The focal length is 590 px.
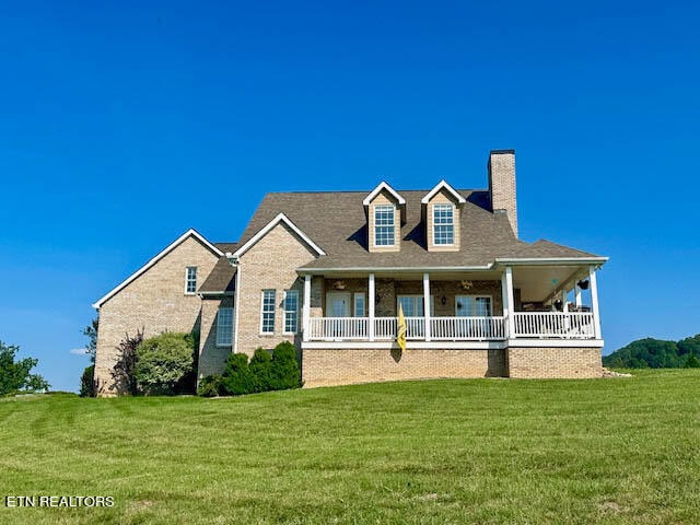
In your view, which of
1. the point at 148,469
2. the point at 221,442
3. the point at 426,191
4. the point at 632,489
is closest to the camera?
the point at 632,489

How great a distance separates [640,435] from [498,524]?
5.07 metres

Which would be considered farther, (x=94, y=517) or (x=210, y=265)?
(x=210, y=265)

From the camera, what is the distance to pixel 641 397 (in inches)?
561

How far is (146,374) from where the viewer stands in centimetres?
2581

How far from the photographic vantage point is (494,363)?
20.8 m

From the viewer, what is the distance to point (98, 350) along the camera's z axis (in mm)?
28234

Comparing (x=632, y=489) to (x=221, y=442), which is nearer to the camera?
(x=632, y=489)

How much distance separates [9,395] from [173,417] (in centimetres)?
1919

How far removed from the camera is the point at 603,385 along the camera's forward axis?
55.6 ft

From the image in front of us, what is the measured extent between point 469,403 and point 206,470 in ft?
24.9

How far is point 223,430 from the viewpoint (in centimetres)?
1323

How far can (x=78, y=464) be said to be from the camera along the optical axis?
10.5m

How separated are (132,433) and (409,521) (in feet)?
29.9

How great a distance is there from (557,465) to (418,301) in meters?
15.5

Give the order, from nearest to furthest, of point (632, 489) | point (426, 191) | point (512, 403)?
point (632, 489) < point (512, 403) < point (426, 191)

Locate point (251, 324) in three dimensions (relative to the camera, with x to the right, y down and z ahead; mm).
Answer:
(-3832, 2392, 22828)

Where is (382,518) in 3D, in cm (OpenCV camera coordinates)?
(35, 278, 640)

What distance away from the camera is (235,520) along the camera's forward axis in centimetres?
670

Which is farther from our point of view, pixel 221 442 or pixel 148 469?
pixel 221 442

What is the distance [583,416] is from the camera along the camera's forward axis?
12328mm

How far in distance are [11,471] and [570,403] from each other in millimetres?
11878

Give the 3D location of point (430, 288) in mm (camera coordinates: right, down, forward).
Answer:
(3227, 1032, 23672)
